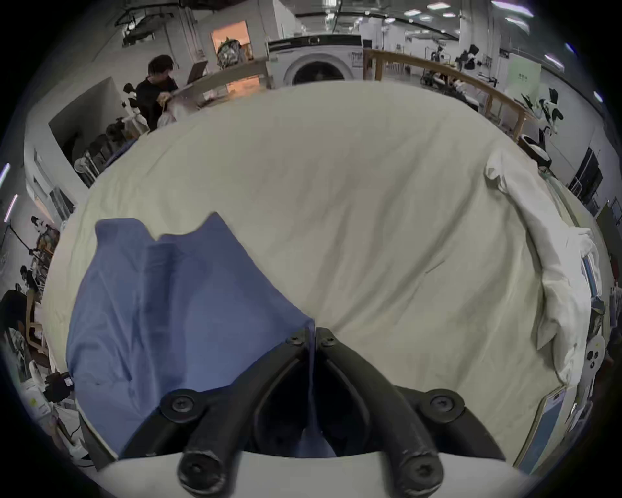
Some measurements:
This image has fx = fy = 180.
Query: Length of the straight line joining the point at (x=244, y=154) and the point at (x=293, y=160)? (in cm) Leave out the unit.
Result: 8.7
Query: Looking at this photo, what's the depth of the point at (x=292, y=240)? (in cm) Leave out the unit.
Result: 15.9
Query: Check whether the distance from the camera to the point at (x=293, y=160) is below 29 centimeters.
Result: yes
